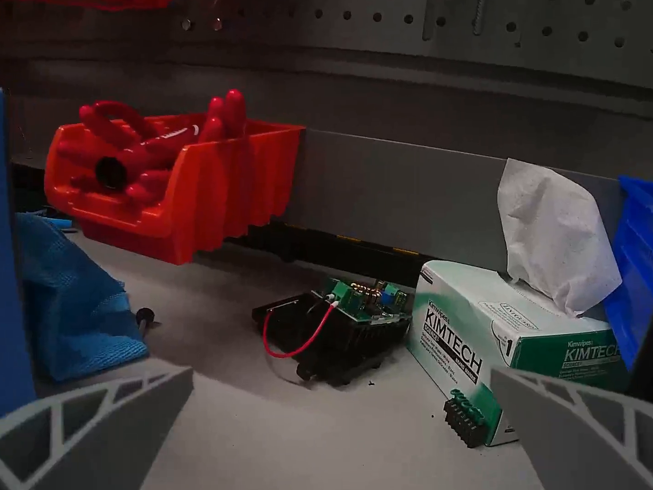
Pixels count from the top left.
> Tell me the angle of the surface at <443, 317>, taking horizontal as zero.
90°.
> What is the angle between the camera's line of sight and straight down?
71°.
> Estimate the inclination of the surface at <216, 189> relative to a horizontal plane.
83°.
